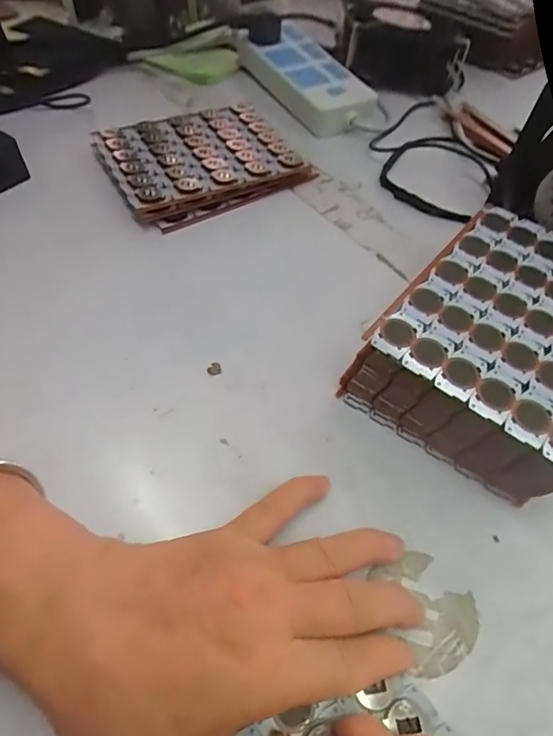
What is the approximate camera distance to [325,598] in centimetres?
19.1

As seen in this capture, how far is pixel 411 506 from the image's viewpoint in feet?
0.84

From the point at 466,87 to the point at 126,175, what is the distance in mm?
403

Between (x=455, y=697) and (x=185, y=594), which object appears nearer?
(x=185, y=594)

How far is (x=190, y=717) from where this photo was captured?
0.517 ft

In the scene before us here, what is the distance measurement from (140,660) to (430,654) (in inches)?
5.17

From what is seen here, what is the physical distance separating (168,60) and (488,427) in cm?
49.6

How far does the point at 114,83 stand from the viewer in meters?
0.51

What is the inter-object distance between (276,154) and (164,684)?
372mm

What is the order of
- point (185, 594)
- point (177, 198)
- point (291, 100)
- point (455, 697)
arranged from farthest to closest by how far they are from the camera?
1. point (291, 100)
2. point (177, 198)
3. point (455, 697)
4. point (185, 594)

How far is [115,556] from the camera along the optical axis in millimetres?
189

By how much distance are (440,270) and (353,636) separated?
7.52 inches

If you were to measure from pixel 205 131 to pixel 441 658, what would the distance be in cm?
41.0

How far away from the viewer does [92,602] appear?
0.17 m

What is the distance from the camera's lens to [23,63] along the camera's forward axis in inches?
17.00

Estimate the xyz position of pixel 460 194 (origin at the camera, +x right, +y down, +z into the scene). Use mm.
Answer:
(169, -159, 437)

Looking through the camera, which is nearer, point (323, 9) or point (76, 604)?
point (76, 604)

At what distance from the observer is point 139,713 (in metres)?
0.15

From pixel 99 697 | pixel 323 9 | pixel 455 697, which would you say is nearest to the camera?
pixel 99 697

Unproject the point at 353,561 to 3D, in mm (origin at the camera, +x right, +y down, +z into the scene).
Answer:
(35, 89, 218)

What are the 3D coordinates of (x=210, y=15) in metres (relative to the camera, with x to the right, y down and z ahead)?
(-0.071, -0.384, 0.519)

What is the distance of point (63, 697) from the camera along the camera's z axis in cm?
15.3

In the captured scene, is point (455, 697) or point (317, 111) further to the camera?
point (317, 111)
